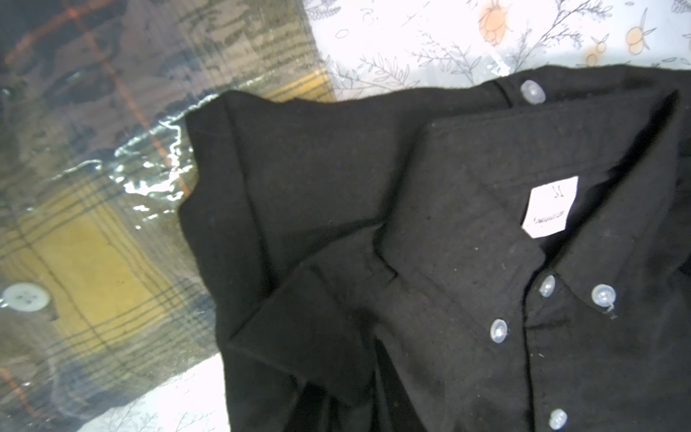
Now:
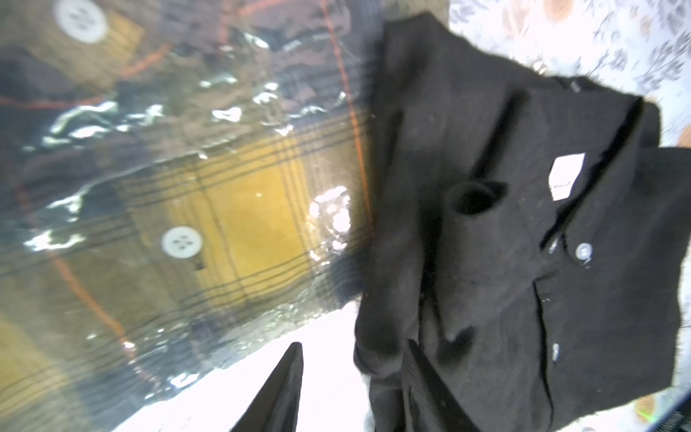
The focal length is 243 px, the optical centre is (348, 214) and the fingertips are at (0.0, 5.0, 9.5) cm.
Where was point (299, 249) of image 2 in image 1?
[145, 294]
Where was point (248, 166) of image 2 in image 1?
[59, 218]
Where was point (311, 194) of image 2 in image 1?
[136, 238]
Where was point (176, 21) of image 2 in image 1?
out of view
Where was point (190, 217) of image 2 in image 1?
[26, 273]
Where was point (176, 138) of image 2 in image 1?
out of view
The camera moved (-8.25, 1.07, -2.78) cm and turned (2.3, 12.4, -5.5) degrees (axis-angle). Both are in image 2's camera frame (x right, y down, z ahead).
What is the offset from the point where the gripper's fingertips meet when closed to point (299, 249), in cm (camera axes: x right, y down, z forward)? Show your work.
Same point in image 1: (145, 294)
Lens distortion: small
Corrected for the turn = (145, 294) rotated by (-2.3, -12.4, 5.5) degrees = (19, 299)
Parallax in x = 19 − 299 = -280 px
Pixels from centre = 19 − 348 = -329 px
Depth = (focal length × move right − pixels from centre × move ahead) ÷ parallax = (243 × (-8.25) − (-329) × (-2.78)) ÷ (-280) = (-2004.75 − 914.62) ÷ (-280) = -2919.37 ÷ (-280) = 10.4 cm
Right of the camera = (x − centre x) × depth ÷ focal length = (299 − 348) × 10.4 ÷ 243 = -2.1 cm
Down from the camera = (y − centre y) × depth ÷ focal length = (249 − 214) × 10.4 ÷ 243 = 1.5 cm
Offset = (right, down, depth) − fingertips = (-2.1, 1.5, 10.4) − (0.0, 5.0, 9.5) = (-2.1, -3.5, 0.9) cm
Between the fingers? no
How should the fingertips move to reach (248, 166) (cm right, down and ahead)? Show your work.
Same point in image 1: (59, 218)
Lens distortion: small
Corrected for the turn = (59, 218) rotated by (-2.3, -12.4, 5.5) degrees = (-114, 190)
Parallax in x = -114 − 248 = -362 px
Pixels from centre = -114 − 348 = -462 px
Depth = (focal length × move right − pixels from centre × move ahead) ÷ parallax = (243 × (-8.25) − (-462) × (-2.78)) ÷ (-362) = (-2004.75 − 1284.36) ÷ (-362) = -3289.11 ÷ (-362) = 9.1 cm
Right of the camera = (x − centre x) × depth ÷ focal length = (248 − 348) × 9.1 ÷ 243 = -3.7 cm
Down from the camera = (y − centre y) × depth ÷ focal length = (166 − 214) × 9.1 ÷ 243 = -1.8 cm
Offset = (right, down, depth) − fingertips = (-3.7, -1.8, 9.1) − (0.0, 5.0, 9.5) = (-3.7, -6.8, -0.4) cm
Between the fingers? no
